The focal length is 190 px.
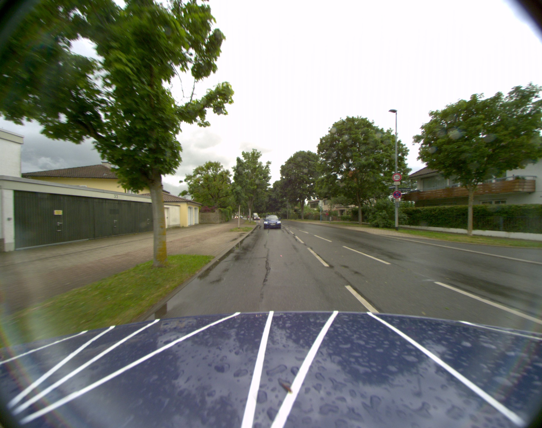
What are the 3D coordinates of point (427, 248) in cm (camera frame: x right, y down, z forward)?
(663, 137, 813)

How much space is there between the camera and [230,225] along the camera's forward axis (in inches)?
982

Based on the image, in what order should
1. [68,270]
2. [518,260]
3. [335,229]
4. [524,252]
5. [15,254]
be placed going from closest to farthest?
1. [68,270]
2. [518,260]
3. [15,254]
4. [524,252]
5. [335,229]

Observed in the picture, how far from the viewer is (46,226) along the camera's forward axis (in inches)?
326

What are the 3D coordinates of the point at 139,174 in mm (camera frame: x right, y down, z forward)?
(-3357, -1047, 4820)

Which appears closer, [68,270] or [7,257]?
[68,270]

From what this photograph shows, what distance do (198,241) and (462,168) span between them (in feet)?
50.5

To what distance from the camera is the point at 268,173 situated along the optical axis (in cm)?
2798

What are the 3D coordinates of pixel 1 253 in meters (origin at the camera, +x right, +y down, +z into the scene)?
(-9.77, 1.34, 6.86)

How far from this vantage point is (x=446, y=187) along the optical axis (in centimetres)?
1888

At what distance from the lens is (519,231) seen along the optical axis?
11689 mm

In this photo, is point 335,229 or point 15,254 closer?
point 15,254

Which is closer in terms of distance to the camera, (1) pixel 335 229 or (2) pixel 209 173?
(1) pixel 335 229

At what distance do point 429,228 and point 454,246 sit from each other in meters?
10.6

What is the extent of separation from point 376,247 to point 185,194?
34.6m

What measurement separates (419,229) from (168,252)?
69.2 ft

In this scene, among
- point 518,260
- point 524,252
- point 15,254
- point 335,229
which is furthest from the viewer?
point 335,229

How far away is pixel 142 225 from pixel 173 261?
1039cm

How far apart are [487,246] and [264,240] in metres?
11.1

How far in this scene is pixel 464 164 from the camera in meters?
10.0

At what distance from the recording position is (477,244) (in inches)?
366

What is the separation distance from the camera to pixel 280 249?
29.0 feet

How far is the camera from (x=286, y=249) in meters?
8.72
